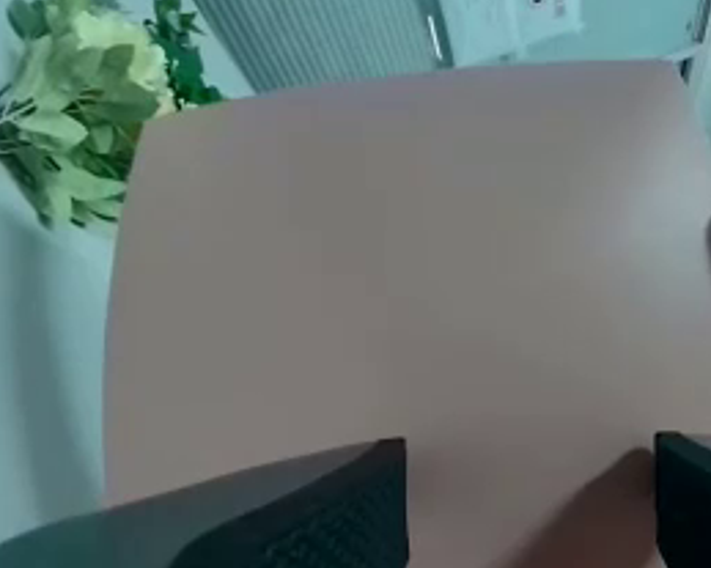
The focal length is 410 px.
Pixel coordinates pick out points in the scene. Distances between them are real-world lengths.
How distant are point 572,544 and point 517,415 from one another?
0.116 feet

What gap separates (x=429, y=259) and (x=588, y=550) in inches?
3.37

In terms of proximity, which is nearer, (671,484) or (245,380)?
(671,484)

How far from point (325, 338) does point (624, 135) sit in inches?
4.16

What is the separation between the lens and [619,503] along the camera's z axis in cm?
8.2

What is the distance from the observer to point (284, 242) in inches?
5.14

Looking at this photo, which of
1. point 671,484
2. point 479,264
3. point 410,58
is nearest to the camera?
point 671,484

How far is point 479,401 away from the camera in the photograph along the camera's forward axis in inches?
3.96

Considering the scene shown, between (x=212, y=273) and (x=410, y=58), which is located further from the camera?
(x=410, y=58)

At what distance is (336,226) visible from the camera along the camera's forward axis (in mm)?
125

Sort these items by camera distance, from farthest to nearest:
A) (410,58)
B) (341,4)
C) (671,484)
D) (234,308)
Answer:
(410,58) → (341,4) → (234,308) → (671,484)

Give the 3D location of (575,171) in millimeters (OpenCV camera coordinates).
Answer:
(60, -32, 103)

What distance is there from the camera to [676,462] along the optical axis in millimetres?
65

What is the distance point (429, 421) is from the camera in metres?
0.10

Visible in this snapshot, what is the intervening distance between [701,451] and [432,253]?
82 millimetres

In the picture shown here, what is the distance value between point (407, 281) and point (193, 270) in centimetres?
7.1

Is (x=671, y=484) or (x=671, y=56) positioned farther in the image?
(x=671, y=56)

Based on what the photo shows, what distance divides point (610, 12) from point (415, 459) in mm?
1555

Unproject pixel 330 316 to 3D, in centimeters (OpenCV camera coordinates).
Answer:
(-0.7, 0.9, 12.0)

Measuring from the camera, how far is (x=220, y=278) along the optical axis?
0.14 metres

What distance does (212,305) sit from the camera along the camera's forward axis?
0.443 feet

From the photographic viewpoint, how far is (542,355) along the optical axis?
0.317 feet

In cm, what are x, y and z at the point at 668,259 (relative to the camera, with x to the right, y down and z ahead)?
(8.1, -0.5, 8.9)
